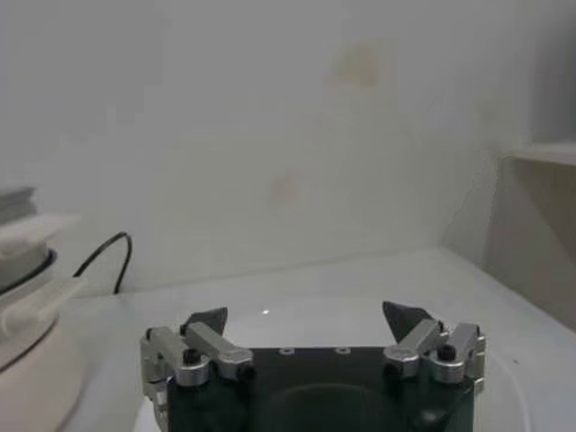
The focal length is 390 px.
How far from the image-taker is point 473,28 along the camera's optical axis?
2.020 feet

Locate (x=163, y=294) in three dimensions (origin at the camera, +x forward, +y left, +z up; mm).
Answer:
(645, 209, -131)

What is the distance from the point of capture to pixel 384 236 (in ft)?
2.244

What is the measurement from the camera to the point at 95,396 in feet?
1.335

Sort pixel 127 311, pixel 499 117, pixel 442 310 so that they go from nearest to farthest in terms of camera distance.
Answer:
pixel 442 310 → pixel 127 311 → pixel 499 117

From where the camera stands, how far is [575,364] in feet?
1.156

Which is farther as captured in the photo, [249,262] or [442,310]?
[249,262]

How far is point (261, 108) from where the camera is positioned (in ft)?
2.034

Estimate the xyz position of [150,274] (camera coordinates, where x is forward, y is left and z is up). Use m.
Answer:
(0.670, 0.239, -0.101)

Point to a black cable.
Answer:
[128, 241]

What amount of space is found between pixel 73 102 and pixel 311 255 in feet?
1.497

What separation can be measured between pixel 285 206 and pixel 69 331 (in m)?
0.369

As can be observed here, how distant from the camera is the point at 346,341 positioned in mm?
428

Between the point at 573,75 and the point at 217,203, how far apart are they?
0.631m

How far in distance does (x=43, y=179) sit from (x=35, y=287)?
37.7 centimetres

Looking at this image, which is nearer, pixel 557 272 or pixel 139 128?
pixel 139 128

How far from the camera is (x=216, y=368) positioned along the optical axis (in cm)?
15.0

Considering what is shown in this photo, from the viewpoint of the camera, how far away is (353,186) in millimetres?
660
